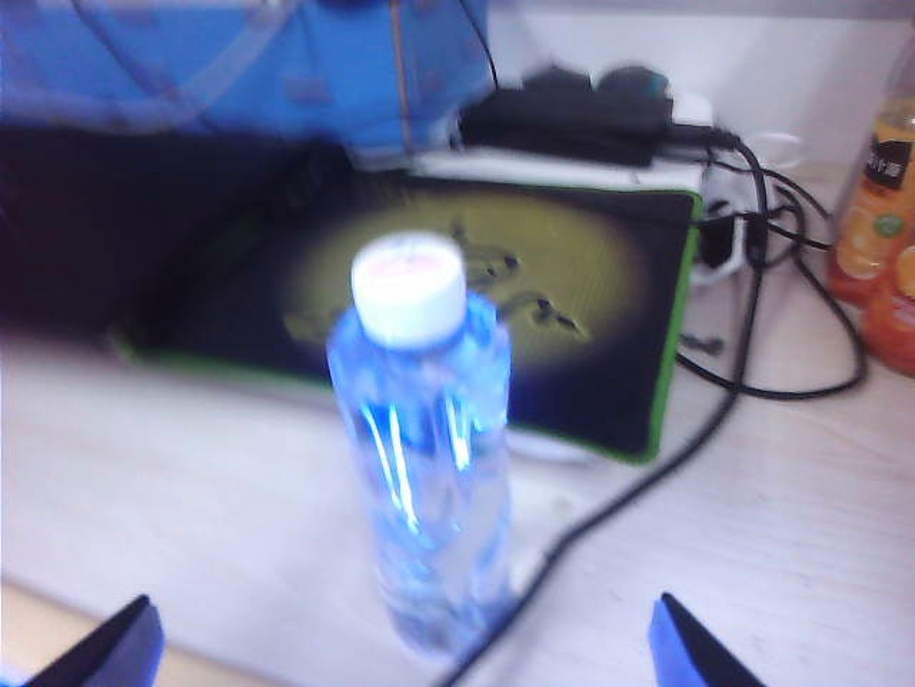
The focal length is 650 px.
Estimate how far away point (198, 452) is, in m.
0.366
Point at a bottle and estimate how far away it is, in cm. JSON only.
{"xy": [425, 445], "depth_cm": 18.7}
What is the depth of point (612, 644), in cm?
27.2
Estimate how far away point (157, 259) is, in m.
0.373
